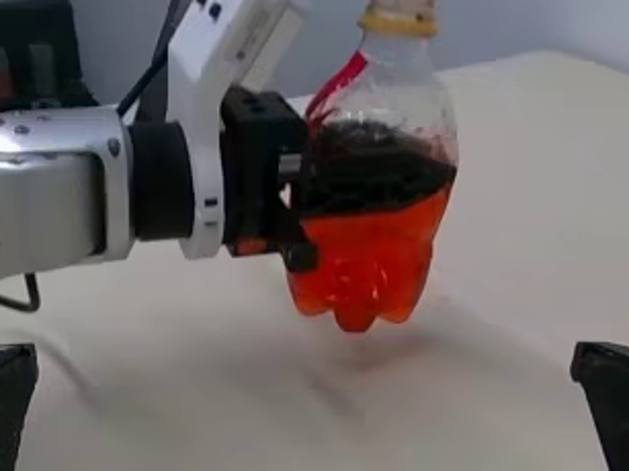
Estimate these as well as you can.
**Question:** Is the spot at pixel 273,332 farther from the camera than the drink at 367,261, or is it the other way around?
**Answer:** the spot at pixel 273,332

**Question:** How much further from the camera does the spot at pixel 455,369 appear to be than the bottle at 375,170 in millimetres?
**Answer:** 51 millimeters

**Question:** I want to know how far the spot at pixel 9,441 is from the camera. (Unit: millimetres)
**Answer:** 89 millimeters

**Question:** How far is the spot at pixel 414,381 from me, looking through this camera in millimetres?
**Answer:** 368 millimeters

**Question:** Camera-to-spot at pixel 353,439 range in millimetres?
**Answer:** 335 millimeters

